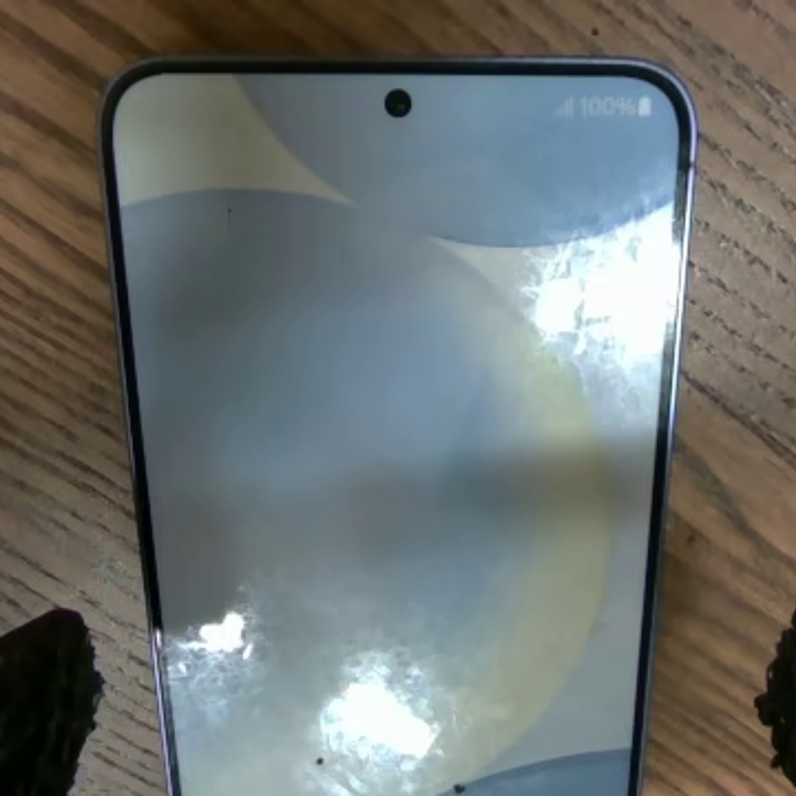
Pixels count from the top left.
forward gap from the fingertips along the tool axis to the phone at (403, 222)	0.021 m
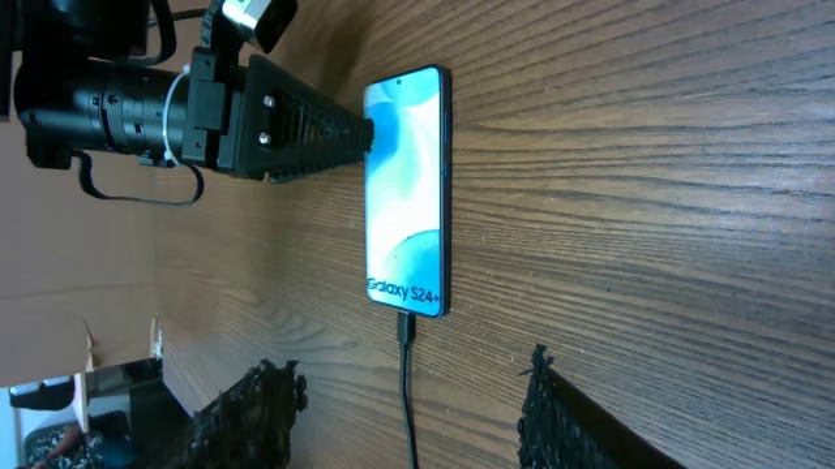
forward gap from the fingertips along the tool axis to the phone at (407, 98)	0.214 m
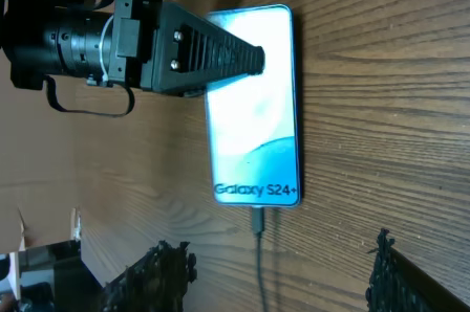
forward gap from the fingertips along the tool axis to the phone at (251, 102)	0.188 m
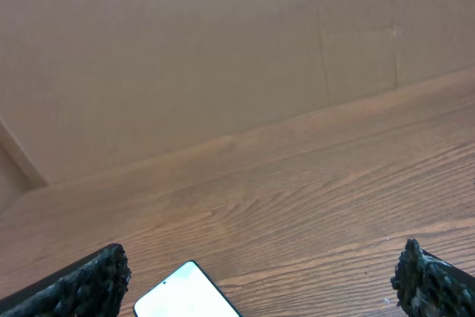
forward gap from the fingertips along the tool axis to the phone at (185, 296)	0.122 m
